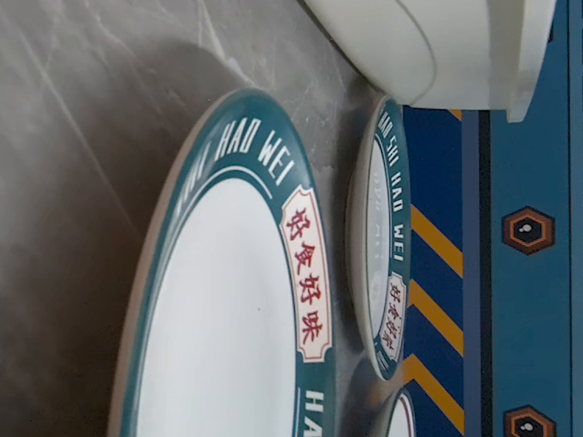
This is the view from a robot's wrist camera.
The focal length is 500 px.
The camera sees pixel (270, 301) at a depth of 20.5 centimeters.
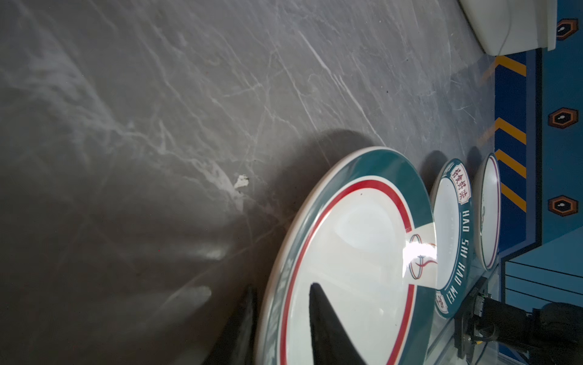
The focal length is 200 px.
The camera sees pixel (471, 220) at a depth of 30.7 centimeters.
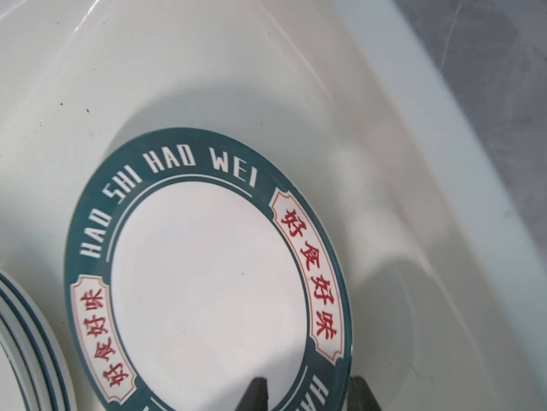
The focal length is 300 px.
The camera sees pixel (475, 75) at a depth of 12.0 centimeters.
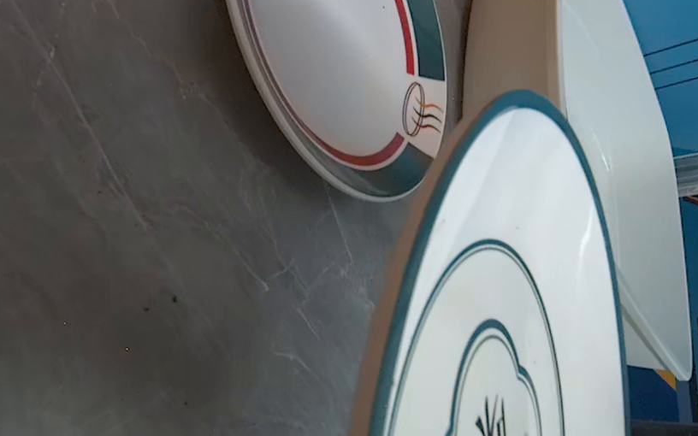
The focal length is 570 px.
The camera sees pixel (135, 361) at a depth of 21.2 centimeters.
